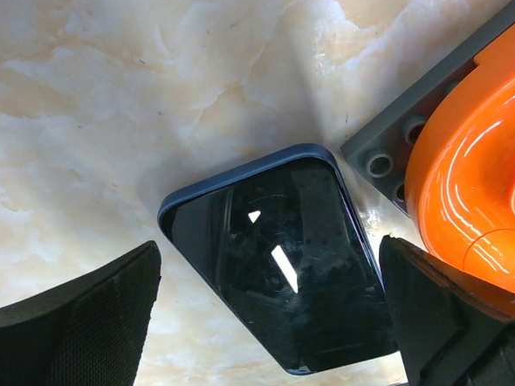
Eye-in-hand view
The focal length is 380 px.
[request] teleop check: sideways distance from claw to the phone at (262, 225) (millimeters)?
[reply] Left: 5 mm
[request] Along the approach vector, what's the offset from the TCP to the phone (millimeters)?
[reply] 7 mm
